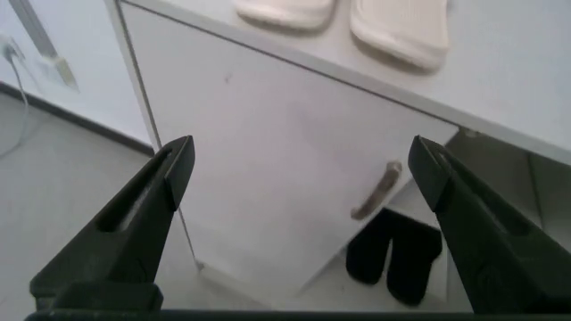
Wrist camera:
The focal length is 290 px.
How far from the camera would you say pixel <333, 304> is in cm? 67 cm
